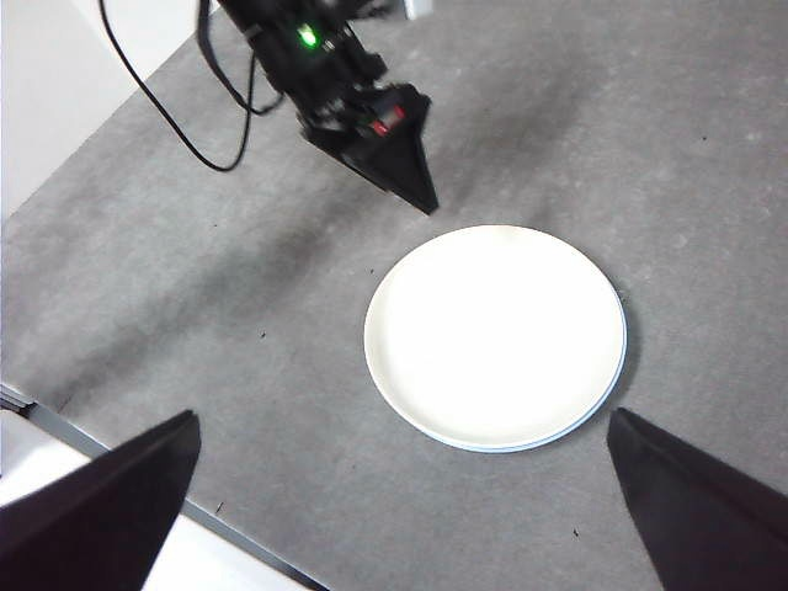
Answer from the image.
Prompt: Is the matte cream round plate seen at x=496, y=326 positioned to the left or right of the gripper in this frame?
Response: I'd say right.

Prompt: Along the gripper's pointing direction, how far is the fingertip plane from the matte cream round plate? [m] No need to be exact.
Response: The matte cream round plate is 0.32 metres ahead.

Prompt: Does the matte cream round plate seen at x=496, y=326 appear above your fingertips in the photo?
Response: Yes.

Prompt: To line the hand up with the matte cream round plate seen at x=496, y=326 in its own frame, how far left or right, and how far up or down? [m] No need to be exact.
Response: Move 0.08 metres to the right and 0.12 metres down.

